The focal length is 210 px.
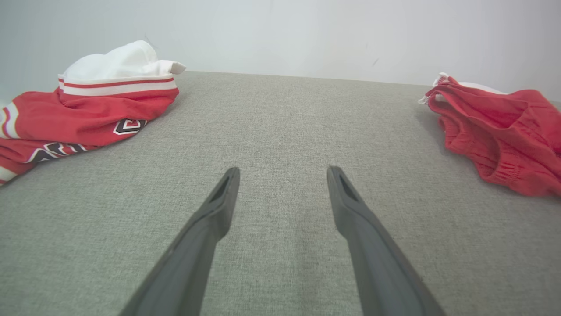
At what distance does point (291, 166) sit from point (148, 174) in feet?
0.436

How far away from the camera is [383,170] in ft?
0.682

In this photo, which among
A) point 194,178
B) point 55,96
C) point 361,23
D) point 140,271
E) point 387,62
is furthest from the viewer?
point 387,62

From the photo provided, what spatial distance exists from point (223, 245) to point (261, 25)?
1.753 ft

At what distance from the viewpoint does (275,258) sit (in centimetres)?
15.1

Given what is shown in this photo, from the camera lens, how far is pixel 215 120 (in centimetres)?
25.8

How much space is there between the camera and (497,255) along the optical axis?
0.157 meters

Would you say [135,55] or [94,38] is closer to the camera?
[135,55]

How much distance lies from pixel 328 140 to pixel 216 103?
0.161 m

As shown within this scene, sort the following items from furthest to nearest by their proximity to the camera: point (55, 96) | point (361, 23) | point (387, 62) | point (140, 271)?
point (387, 62) → point (361, 23) → point (55, 96) → point (140, 271)

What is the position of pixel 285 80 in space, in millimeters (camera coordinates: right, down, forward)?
(8, -149, 367)

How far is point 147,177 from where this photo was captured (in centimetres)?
19.1

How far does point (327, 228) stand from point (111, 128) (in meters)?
0.236

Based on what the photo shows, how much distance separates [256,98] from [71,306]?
0.901ft

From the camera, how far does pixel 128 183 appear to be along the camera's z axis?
0.186 m

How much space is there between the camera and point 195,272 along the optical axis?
0.062 meters

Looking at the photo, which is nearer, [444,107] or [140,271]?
[140,271]

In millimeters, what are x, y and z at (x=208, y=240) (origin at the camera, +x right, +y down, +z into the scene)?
(-25, 25, 73)

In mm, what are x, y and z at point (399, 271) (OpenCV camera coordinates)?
(35, 30, 61)

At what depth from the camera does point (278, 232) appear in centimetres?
16.2

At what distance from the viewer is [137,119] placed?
234 mm

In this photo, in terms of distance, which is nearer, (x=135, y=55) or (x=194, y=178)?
(x=194, y=178)

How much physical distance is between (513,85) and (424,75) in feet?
0.915
